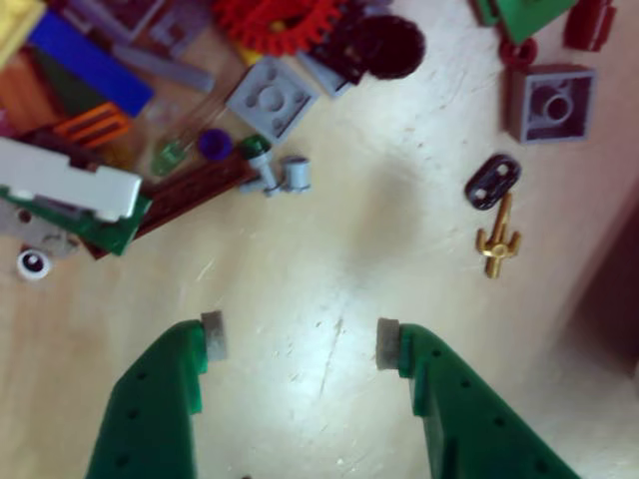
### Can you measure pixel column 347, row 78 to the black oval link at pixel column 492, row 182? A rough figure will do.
About 8 centimeters apart.

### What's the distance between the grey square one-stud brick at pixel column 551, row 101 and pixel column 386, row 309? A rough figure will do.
They're about 11 centimeters apart.

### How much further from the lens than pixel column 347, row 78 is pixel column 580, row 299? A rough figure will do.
Pixel column 580, row 299 sits 4 centimeters further back.

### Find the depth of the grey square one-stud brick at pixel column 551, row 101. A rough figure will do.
The grey square one-stud brick at pixel column 551, row 101 sits about 14 centimeters away.

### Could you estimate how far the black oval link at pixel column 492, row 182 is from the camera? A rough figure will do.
Around 15 centimeters.

